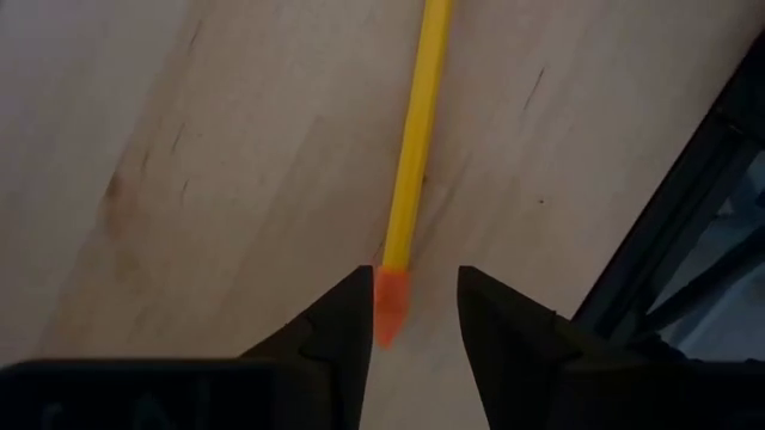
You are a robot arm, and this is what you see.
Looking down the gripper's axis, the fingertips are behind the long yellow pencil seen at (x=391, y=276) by 1.4 centimetres.
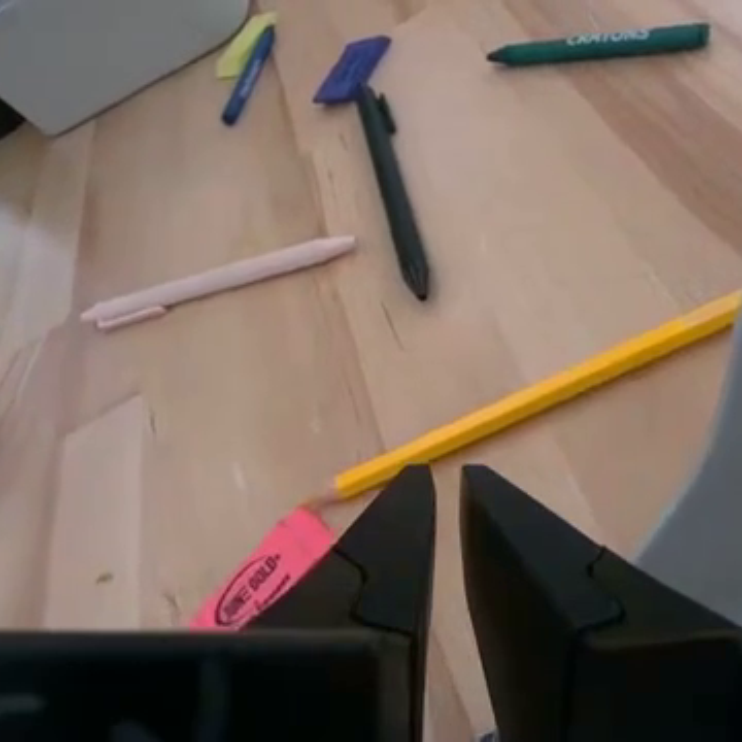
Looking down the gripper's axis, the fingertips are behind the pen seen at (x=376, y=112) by 22.3 centimetres.
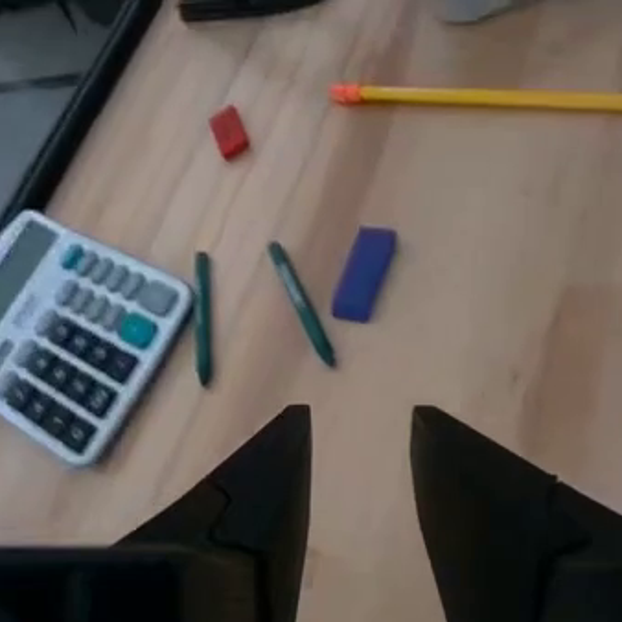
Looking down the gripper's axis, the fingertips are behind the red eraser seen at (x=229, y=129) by 32.2 centimetres.
